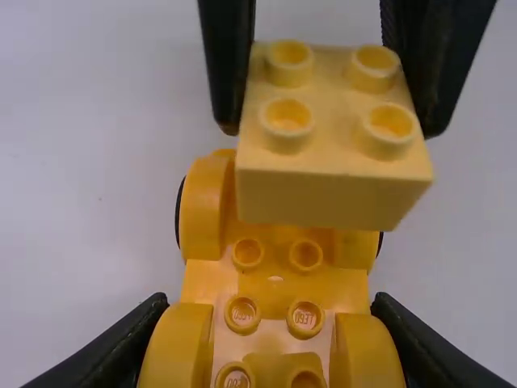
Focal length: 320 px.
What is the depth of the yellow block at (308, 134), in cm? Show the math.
Physical size ≈ 3.2 cm
Edge pixels: (240, 130), (423, 141)
Apparent size = sqrt((423 - 240)^2 + (141 - 130)^2) = 183 px
Distance from the camera = focal length * physical size / apparent size = 320 * 3.2 / 183 = 5.6 cm
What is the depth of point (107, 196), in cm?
12.8
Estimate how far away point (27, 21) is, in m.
0.20
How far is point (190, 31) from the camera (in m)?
0.18
